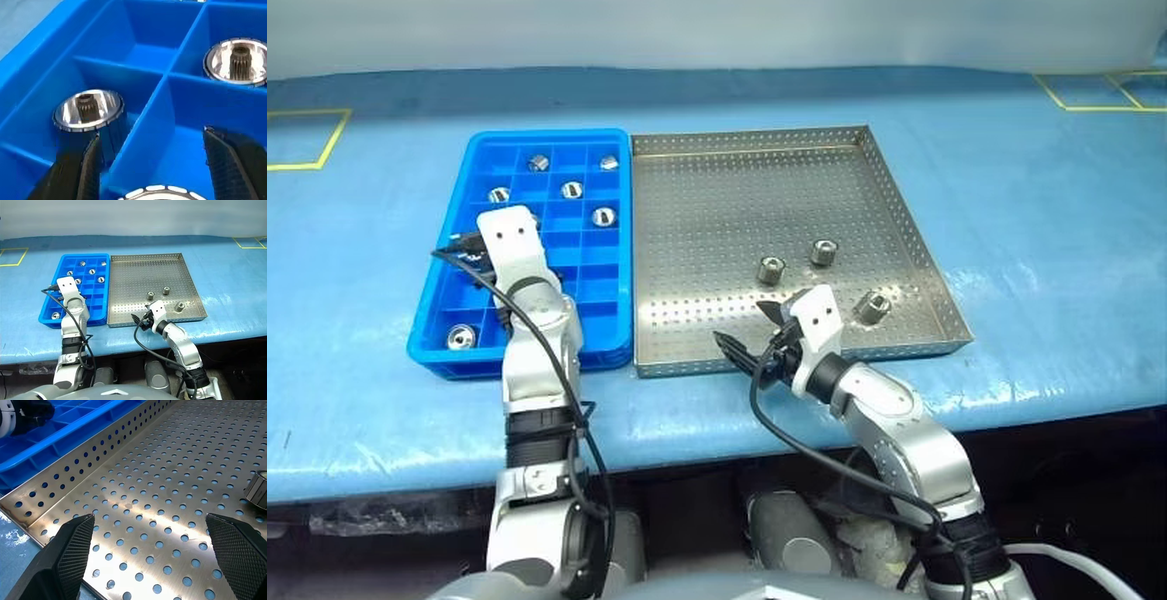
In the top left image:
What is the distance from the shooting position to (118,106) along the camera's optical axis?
0.514 ft

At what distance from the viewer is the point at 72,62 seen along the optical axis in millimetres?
167

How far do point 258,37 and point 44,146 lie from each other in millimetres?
129

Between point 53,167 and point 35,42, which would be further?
point 35,42

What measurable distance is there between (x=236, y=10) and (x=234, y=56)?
0.03 m

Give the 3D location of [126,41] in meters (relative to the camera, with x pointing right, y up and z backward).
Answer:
(-0.005, 0.038, -0.211)

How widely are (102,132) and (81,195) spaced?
0.251 feet

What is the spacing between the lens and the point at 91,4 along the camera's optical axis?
0.583 feet

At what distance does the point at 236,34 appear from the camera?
0.19 meters

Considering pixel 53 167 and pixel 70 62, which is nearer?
pixel 53 167

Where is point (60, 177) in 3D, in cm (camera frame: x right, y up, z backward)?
(-1.7, -1.9, -7.7)

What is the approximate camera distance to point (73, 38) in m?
0.17

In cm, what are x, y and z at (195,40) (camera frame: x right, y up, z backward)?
(3.3, 3.2, -17.5)

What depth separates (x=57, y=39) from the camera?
0.514 feet

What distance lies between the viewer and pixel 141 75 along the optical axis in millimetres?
159

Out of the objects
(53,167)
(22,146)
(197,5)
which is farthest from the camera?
(197,5)

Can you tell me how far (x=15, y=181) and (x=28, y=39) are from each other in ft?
0.21

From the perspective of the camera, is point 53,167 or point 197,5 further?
point 197,5

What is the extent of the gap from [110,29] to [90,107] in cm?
5.8

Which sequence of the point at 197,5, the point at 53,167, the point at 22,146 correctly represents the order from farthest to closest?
the point at 197,5
the point at 22,146
the point at 53,167

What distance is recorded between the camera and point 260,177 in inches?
2.88

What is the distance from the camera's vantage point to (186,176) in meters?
0.15

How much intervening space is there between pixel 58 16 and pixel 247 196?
0.418 feet
